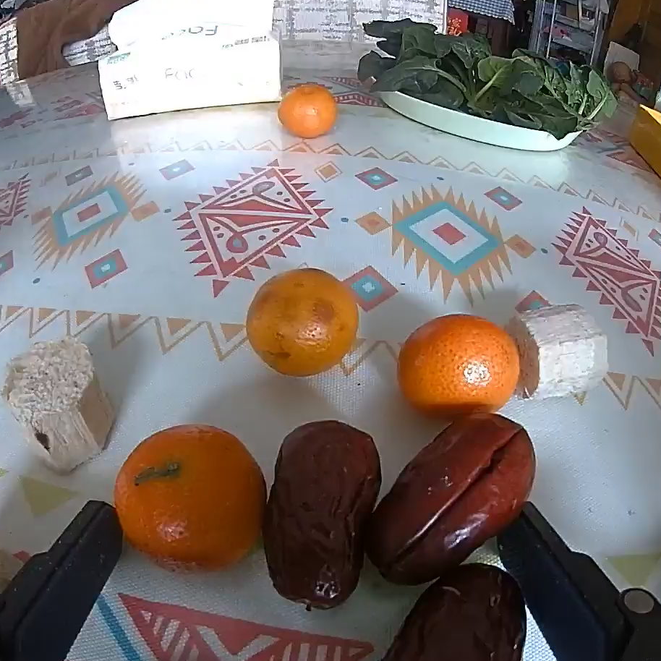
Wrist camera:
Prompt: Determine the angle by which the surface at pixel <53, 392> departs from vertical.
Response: 82°.

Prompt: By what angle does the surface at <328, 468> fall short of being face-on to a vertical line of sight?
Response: 3°.

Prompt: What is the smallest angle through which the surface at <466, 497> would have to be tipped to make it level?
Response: 18°.

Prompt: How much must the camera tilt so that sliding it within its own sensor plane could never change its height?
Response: 42°.

